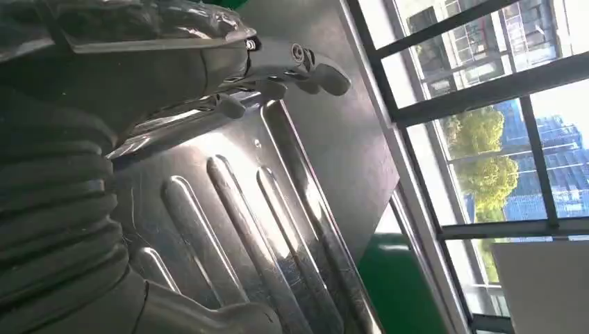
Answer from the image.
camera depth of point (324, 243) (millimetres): 291
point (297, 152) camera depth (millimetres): 281
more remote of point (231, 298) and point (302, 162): point (302, 162)
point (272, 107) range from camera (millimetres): 272
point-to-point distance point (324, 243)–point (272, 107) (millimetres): 138
